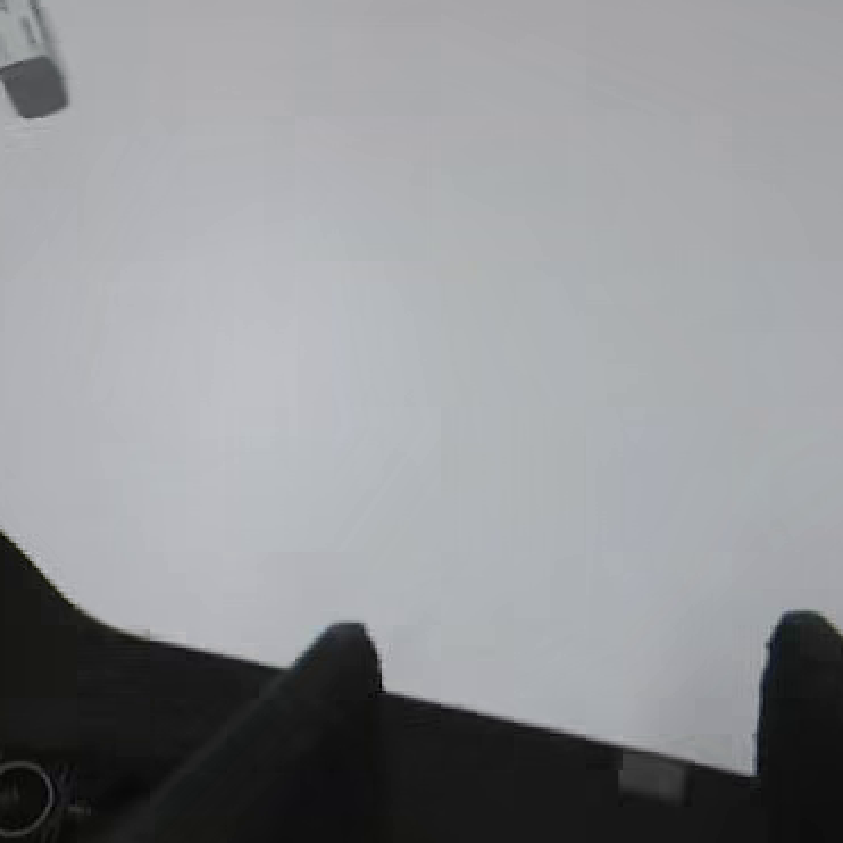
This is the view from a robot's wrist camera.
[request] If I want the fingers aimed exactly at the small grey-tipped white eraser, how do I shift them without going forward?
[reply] Aiming the tool tip at the small grey-tipped white eraser without moving forward requires 15.7 cm left and 5.3 cm up.
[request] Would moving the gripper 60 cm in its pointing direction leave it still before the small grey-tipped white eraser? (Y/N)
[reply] N
